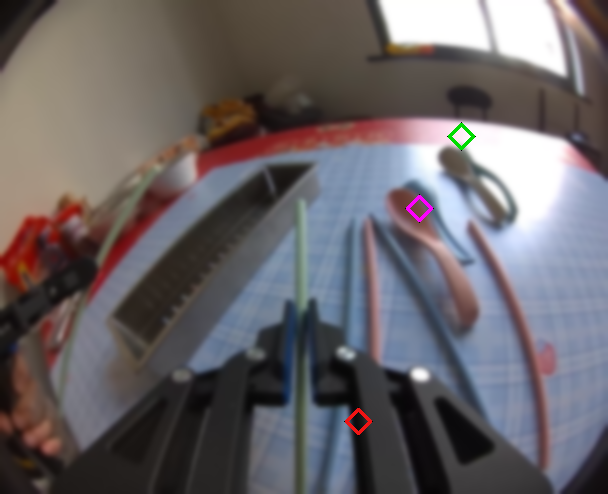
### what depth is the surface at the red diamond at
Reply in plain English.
Depth: 50 mm.

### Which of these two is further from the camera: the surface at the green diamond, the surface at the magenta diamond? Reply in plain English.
The surface at the green diamond is more distant.

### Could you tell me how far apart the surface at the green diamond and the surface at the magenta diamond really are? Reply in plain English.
I'd say 315 mm.

